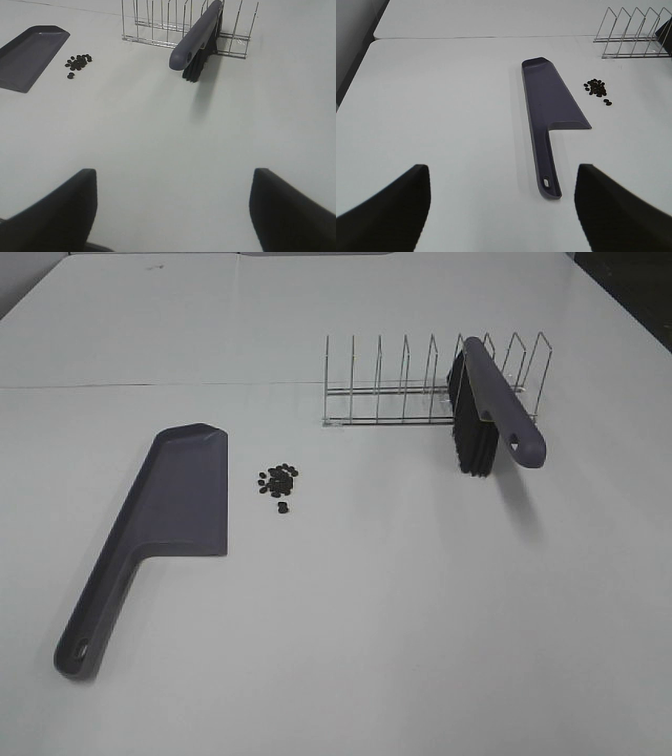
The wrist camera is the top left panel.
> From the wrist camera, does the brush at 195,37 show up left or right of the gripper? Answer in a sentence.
With the gripper as reference, the brush at 195,37 sits to the right.
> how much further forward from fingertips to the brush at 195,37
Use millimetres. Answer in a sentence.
Only counting the approach direction, the brush at 195,37 is forward of the fingertip plane by 373 millimetres.
